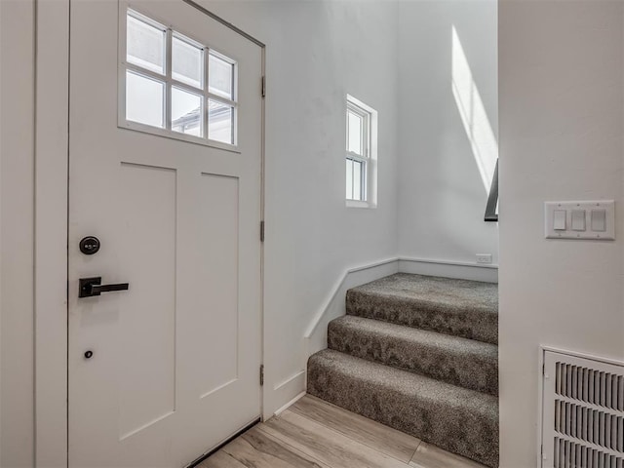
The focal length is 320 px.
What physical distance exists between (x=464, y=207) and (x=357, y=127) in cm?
134

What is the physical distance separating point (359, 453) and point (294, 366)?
0.65m

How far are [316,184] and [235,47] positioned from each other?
97 cm

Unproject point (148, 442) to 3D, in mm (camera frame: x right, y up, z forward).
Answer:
(-690, -879, 1336)

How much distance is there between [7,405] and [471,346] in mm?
2096

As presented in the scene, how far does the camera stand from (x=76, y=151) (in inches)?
43.5

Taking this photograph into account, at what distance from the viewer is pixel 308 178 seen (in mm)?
2168

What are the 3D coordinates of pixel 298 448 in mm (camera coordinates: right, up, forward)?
(-67, -1083, 1600)

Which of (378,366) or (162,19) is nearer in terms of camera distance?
(162,19)

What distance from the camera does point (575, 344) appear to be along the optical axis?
1.19 meters

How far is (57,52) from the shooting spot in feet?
3.45

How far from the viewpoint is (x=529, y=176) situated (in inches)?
49.6

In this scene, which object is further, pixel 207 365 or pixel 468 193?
pixel 468 193

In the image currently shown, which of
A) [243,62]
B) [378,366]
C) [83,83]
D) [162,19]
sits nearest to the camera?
[83,83]

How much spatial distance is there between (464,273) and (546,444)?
2012mm

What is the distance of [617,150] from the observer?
110 centimetres

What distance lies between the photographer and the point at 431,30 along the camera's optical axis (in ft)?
10.8

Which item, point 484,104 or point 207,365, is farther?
point 484,104

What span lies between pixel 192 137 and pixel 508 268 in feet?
4.91

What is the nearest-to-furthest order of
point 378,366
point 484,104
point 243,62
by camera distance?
point 243,62 < point 378,366 < point 484,104

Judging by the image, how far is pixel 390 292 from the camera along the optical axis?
246 cm

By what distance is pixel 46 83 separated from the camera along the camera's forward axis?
1.03m

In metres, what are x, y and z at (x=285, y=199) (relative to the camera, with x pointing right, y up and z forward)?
(-0.17, 0.22, 1.97)
